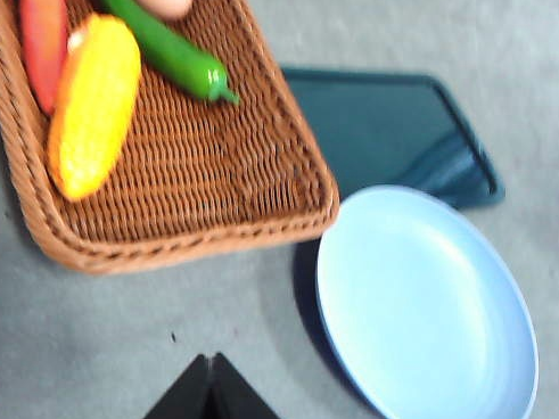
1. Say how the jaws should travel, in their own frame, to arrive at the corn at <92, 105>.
left by 7.0 cm / up by 4.1 cm / forward by 20.6 cm
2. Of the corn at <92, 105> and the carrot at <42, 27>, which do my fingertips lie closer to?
the corn
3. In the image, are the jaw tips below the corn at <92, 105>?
yes
